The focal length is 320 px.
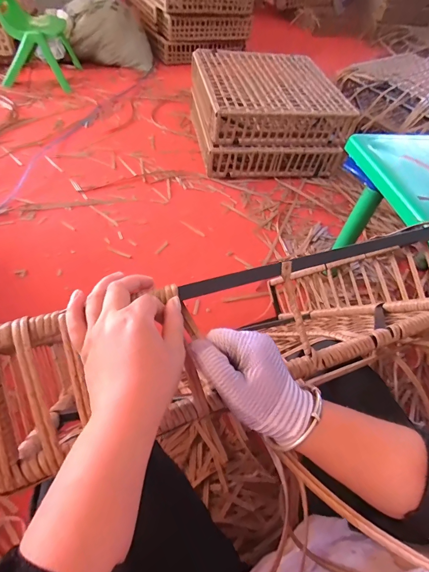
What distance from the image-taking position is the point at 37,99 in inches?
75.49

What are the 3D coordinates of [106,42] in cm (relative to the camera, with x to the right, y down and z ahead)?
(-73.2, -165.4, 215.1)

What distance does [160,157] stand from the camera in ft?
5.26

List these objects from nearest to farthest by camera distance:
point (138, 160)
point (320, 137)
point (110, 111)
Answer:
point (320, 137), point (138, 160), point (110, 111)

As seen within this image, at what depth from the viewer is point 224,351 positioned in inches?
11.03

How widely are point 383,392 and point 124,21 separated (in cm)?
266.6

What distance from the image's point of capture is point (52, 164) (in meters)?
1.53

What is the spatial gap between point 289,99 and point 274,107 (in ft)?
0.43

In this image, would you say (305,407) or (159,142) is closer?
(305,407)

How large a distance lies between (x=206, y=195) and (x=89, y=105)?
1.08 meters

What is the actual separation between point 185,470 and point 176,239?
0.80 meters

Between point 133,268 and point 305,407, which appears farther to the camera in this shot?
point 133,268

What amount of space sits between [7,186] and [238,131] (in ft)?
3.46

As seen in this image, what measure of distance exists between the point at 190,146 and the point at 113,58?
1.19 meters

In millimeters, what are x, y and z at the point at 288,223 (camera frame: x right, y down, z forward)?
(320, -272, 1373)

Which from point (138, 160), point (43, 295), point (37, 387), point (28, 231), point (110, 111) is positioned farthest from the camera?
point (110, 111)

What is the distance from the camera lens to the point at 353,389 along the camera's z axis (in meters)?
0.37

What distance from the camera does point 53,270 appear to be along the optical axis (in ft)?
3.77

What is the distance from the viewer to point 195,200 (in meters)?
1.43

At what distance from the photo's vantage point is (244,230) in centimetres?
132.7

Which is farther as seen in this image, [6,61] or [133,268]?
[6,61]

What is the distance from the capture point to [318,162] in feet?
5.04

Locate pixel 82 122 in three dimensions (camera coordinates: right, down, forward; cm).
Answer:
(-74.3, -91.5, 177.6)
